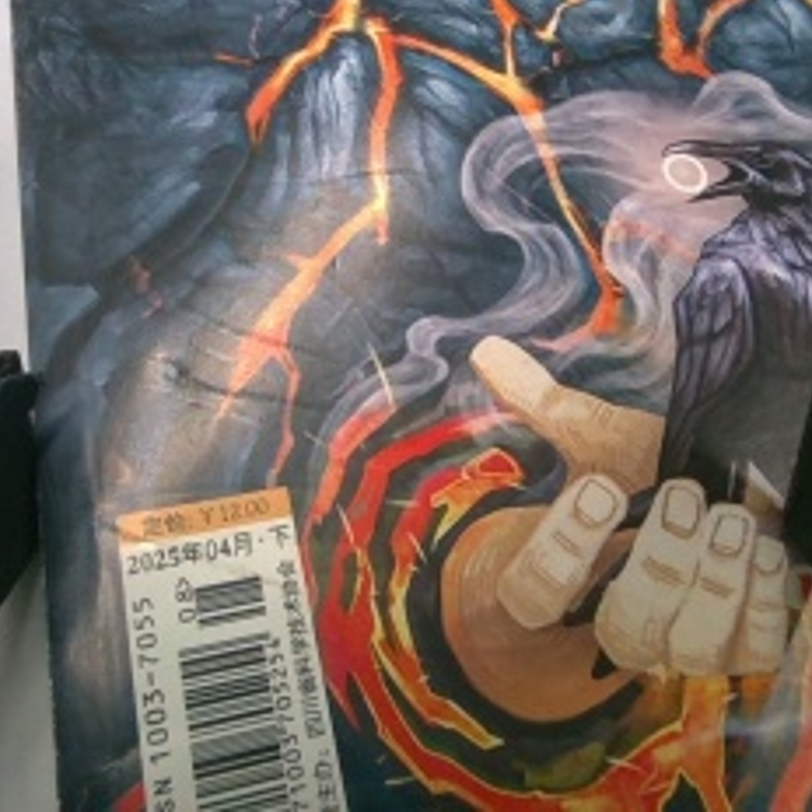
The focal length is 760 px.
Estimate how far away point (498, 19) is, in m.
0.113
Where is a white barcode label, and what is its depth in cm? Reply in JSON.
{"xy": [218, 670], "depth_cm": 7.8}
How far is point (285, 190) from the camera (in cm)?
9.9
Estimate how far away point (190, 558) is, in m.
0.082
